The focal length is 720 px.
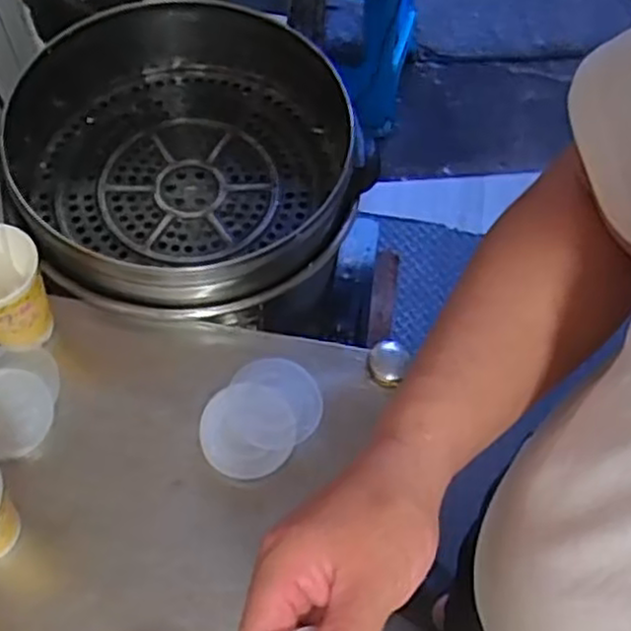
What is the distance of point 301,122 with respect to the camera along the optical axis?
837 millimetres

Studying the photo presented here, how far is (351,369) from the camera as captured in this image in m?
0.652

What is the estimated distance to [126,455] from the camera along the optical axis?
604 millimetres

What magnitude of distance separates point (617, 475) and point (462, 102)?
169.6cm

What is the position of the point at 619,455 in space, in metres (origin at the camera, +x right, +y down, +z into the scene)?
(0.128, 0.060, 0.307)

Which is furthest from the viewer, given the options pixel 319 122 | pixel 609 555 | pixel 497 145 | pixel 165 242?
pixel 497 145

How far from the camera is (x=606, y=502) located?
1.032ft

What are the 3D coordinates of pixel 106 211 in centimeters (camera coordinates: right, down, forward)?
(-22.0, -10.9, 76.2)

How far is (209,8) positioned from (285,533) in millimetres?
634

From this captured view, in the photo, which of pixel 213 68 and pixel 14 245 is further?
pixel 213 68

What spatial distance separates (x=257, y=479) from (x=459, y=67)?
1.616 meters

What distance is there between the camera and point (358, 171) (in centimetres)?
72.8

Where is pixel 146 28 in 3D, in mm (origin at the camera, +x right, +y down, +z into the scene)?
(-186, -314, 795)

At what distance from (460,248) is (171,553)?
121.3 centimetres

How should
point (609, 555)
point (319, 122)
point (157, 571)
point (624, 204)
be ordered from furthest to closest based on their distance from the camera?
point (319, 122)
point (157, 571)
point (624, 204)
point (609, 555)

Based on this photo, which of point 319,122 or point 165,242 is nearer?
point 165,242

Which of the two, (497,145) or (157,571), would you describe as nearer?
(157,571)

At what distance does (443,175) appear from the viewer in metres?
1.751

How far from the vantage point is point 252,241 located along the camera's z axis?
0.753m

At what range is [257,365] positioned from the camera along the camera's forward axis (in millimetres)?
624

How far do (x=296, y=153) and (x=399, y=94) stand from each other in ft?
3.779

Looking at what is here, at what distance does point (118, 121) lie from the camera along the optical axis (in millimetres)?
834

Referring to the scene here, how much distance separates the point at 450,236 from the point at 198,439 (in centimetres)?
115.3
